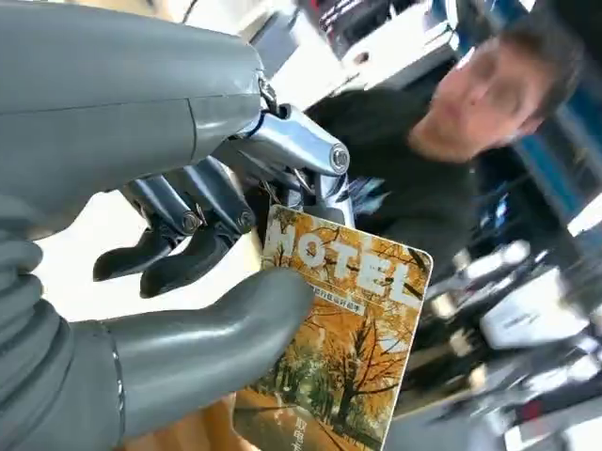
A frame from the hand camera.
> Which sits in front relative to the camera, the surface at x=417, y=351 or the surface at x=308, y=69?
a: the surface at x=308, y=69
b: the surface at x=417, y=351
a
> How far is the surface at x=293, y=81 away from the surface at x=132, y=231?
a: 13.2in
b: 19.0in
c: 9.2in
a
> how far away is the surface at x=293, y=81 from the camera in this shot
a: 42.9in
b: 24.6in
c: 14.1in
b
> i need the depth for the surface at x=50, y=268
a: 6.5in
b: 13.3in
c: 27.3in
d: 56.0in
b
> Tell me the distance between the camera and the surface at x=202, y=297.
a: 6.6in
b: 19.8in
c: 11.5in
b
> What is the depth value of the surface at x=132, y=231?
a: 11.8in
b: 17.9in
b
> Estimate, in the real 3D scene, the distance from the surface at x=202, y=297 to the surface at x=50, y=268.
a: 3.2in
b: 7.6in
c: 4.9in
b
